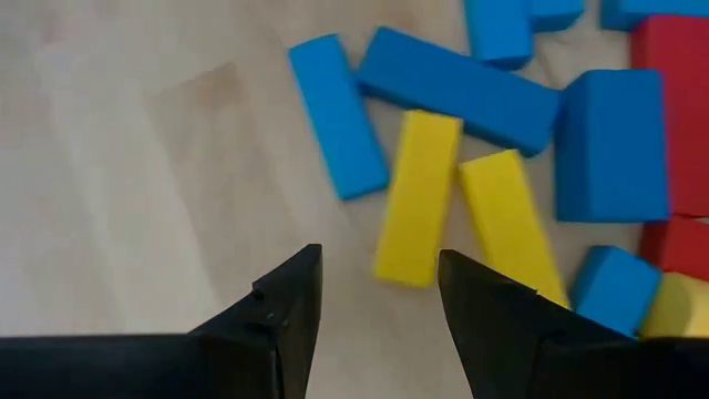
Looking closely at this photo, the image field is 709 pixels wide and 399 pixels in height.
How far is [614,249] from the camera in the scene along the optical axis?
14.6 cm

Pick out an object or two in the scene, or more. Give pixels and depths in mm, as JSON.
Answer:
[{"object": "yellow block", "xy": [418, 198], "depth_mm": 153}, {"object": "blue block", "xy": [338, 116], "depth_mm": 159}]

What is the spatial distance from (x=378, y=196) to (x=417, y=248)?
32 mm

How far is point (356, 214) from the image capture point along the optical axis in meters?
0.17

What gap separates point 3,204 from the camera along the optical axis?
176 mm

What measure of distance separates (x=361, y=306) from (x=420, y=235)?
0.04 m

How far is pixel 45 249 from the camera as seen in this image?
172 mm

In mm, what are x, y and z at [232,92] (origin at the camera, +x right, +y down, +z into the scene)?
(-62, -55, 177)

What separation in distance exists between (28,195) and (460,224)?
0.21 m

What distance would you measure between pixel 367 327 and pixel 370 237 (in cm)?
4.0

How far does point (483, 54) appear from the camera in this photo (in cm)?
16.0

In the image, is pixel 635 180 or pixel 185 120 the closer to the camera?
pixel 635 180

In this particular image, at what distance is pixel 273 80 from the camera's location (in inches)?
6.97

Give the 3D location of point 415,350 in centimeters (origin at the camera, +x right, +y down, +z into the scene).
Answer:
(2.6, 6.5, 15.8)

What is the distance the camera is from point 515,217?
15.0cm

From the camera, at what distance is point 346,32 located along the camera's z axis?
0.586 feet

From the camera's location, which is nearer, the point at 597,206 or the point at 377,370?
the point at 597,206
